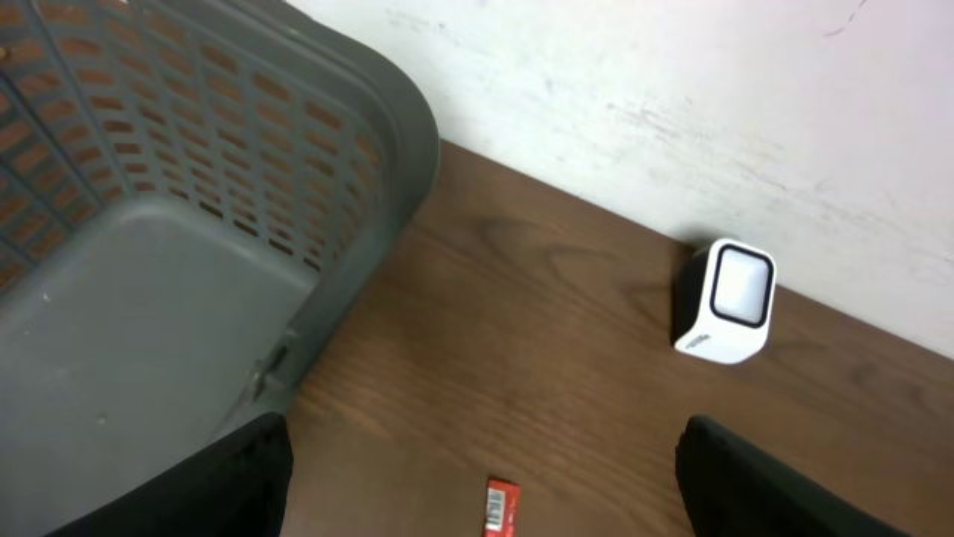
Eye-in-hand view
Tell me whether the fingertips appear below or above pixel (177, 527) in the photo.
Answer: Above
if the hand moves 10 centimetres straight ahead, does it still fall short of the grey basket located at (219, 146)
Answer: Yes
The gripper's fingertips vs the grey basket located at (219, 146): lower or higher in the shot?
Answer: Lower
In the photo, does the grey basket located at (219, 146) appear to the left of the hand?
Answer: Yes
